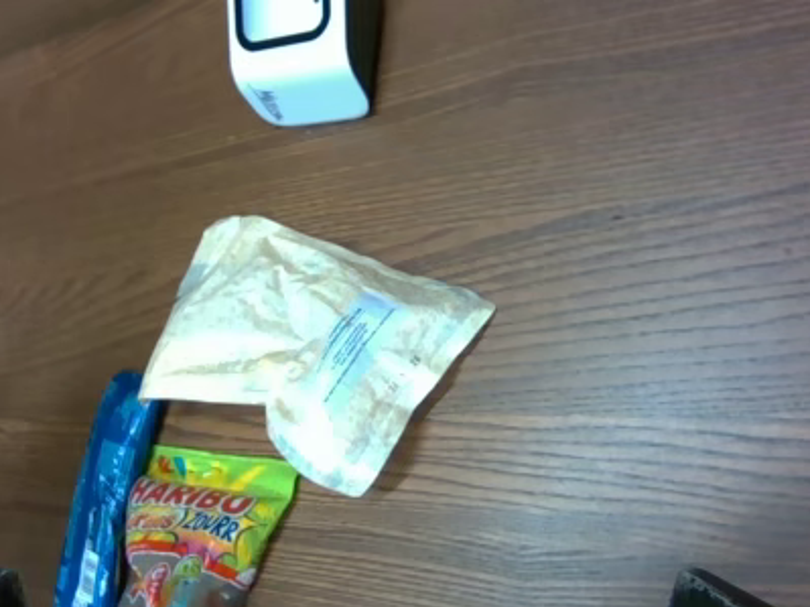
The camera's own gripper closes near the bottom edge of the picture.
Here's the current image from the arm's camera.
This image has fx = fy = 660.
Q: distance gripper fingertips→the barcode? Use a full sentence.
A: From the fingertips, the distance to the barcode comes to 445 mm.
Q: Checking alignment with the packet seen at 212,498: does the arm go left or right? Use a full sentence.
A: Horizontally, the packet seen at 212,498 is offset from the gripper to the left.
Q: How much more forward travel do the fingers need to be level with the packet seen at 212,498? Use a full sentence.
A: Along where the gripper points, the separation between its tips and the packet seen at 212,498 is 288 mm.
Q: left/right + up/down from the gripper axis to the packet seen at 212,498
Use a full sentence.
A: The sideways and vertical offset from the gripper's axis to the packet seen at 212,498 is 89 mm left and 192 mm down.
